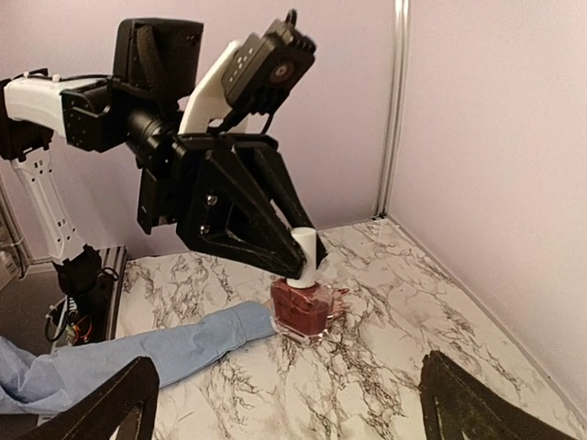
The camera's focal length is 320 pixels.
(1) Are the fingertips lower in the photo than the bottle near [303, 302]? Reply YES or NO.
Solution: YES.
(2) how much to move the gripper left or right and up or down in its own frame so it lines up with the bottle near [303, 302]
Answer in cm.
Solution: 0.9 centimeters right, 2.7 centimeters down.
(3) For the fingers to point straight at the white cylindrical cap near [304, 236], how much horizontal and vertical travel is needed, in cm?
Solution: 1.0 centimeters right, 0.5 centimeters up.
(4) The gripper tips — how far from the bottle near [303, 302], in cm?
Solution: 7.5 centimeters.
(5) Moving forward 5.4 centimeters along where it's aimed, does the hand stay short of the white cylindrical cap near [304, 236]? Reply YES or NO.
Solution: YES.
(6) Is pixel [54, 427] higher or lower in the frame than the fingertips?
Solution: Lower.
